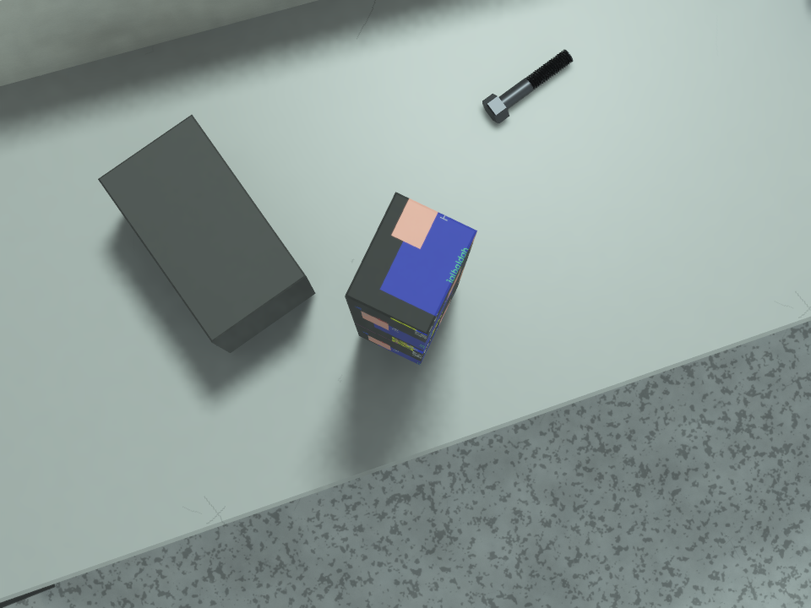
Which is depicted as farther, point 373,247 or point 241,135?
point 241,135

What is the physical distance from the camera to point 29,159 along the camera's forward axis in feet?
2.536

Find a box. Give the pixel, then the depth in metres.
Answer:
(207, 236), 0.692 metres

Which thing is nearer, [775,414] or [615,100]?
[615,100]

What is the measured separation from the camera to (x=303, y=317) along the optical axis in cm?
76.6

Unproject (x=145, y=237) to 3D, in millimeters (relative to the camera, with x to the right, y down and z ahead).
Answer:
(-117, -30, 692)

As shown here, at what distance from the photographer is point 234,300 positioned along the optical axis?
690mm

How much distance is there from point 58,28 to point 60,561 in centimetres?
25.9

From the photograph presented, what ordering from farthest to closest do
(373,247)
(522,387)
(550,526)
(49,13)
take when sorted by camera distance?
1. (550,526)
2. (522,387)
3. (49,13)
4. (373,247)

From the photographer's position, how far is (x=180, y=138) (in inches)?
27.43

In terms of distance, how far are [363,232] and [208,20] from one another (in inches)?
5.16

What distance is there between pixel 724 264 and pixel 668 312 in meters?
0.037

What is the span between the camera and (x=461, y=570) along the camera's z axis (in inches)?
63.49

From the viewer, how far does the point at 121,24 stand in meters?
0.734

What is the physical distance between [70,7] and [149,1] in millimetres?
39

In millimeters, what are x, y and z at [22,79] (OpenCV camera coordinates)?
(-194, -114, 776)

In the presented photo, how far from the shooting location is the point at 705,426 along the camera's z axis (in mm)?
1628

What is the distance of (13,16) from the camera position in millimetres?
682
